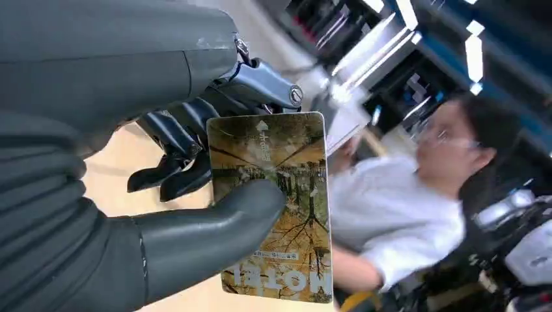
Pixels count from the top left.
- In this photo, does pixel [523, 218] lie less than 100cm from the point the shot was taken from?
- no
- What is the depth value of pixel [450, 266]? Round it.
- I'd estimate 154cm.
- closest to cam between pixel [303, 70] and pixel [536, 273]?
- Pretty sure it's pixel [303, 70].
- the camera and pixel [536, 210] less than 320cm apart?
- yes
